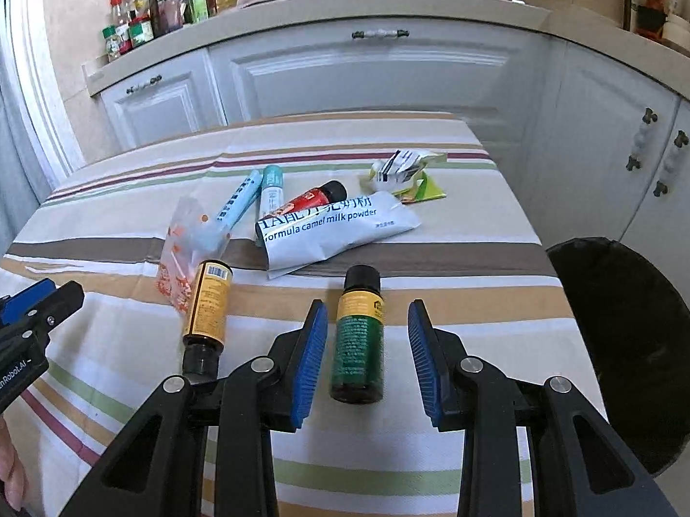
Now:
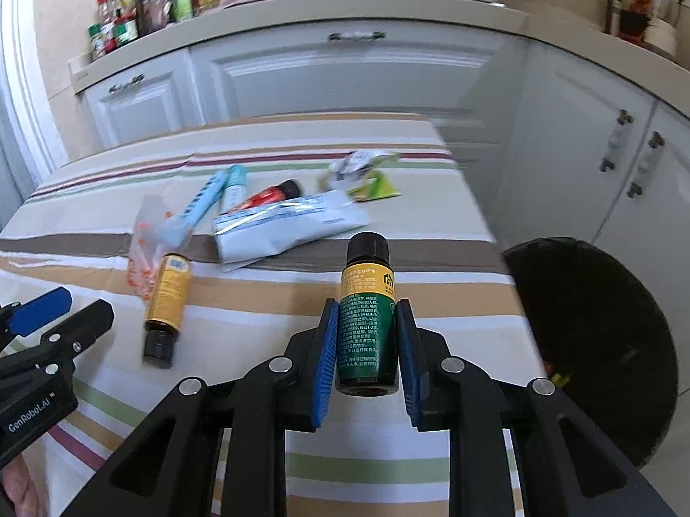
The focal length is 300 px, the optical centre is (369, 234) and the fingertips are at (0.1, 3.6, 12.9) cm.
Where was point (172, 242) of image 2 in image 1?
[208, 247]
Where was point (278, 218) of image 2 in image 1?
[327, 222]
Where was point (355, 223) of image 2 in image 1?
[407, 226]
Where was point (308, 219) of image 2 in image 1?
[358, 222]
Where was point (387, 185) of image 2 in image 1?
[433, 186]
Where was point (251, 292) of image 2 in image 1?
[299, 300]
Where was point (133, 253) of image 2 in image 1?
[166, 259]
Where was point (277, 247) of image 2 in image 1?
[326, 252]
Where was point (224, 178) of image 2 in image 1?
[260, 179]
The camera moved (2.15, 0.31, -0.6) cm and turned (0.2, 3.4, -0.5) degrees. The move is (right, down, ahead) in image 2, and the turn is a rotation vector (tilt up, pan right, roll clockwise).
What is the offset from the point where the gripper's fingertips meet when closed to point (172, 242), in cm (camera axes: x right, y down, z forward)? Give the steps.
Match in image 1: (208, 247)
Lens distortion: too large to triangulate
Depth ≈ 17.5 cm
Right of the camera ≈ -13.5 cm
Down from the camera ≈ 0.6 cm
From the fingertips = (right, down, depth) − fingertips = (-13.5, 0.6, 17.5) − (0.1, 3.6, 12.9) = (-13.6, -3.0, 4.6) cm
Between the fingers? no
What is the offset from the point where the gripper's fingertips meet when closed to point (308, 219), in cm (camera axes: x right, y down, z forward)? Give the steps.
Match in image 1: (358, 222)
Lens distortion: small
With the camera's turn undone = (358, 222) rotated by (-0.2, -3.4, 0.5) degrees = (340, 223)
Parallax in x = 340 − 308 = 32 px
Pixels from centre = 340 − 369 = -29 px
Depth = (focal length × move right − pixels from centre × move ahead) / parallax = (300 × 2.15 − (-29) × (-0.6)) / 32 = (645 − 17.4) / 32 = 627.6 / 32 = 19.6 cm
Right of the camera = (x − centre x) × depth / focal length = (308 − 369) × 19.6 / 300 = -4.0 cm
Down from the camera = (y − centre y) × depth / focal length = (219 − 234) × 19.6 / 300 = -1.0 cm
From the fingertips = (right, down, depth) − fingertips = (-4.0, -1.0, 19.6) − (0.1, 3.6, 12.9) = (-4.1, -4.6, 6.7) cm
Between the fingers? no
